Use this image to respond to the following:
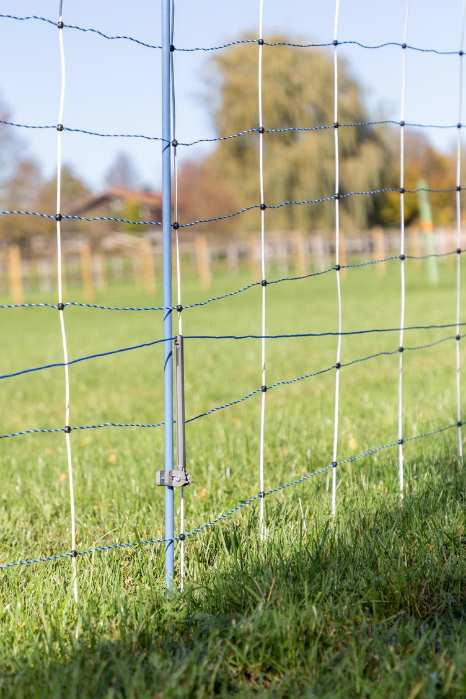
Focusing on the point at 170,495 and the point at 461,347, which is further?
the point at 461,347

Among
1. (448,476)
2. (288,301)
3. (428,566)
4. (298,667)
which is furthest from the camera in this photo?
(288,301)

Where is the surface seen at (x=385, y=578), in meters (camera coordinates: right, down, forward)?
(0.48, 0.71, 2.29)

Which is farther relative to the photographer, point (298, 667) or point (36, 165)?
point (36, 165)

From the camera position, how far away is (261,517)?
2.75m

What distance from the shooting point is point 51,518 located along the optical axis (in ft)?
10.9

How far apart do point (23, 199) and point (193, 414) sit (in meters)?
41.8

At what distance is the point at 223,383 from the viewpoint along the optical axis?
6.89 meters

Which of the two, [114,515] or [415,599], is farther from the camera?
[114,515]

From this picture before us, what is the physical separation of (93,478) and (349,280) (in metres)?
23.7

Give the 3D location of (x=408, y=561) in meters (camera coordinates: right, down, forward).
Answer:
(0.57, 0.70, 2.42)

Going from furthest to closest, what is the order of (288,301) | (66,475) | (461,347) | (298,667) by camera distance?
(288,301) > (461,347) > (66,475) > (298,667)

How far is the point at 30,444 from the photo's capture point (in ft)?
17.3

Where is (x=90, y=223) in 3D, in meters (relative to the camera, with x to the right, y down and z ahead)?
(-9.31, -8.25, 48.19)

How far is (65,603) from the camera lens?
2.20m

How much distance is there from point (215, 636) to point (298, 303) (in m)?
15.2

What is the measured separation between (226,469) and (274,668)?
184cm

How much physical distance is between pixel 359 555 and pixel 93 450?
2.49 meters

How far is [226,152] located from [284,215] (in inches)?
187

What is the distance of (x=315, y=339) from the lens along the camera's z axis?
9888 millimetres

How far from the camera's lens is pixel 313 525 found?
2724 millimetres

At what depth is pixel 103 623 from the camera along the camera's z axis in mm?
2106

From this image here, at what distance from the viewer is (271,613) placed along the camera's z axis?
2044 millimetres
